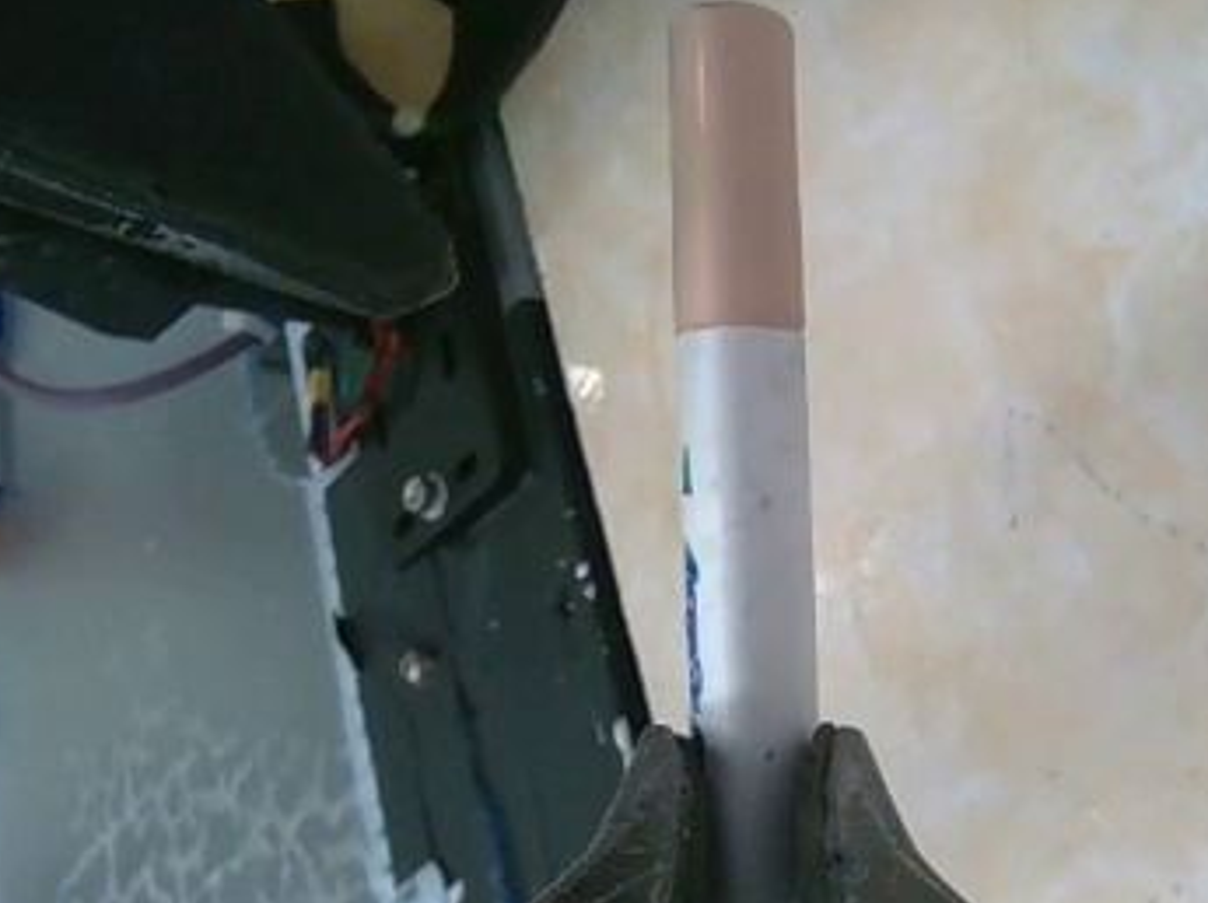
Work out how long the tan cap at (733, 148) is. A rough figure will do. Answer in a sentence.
The longest visible dimension of the tan cap at (733, 148) is 30 mm.

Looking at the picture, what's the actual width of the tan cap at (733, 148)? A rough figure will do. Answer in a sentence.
The tan cap at (733, 148) is roughly 11 mm across.

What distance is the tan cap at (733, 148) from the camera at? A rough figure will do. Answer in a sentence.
In this image, the depth of the tan cap at (733, 148) is roughly 140 mm.

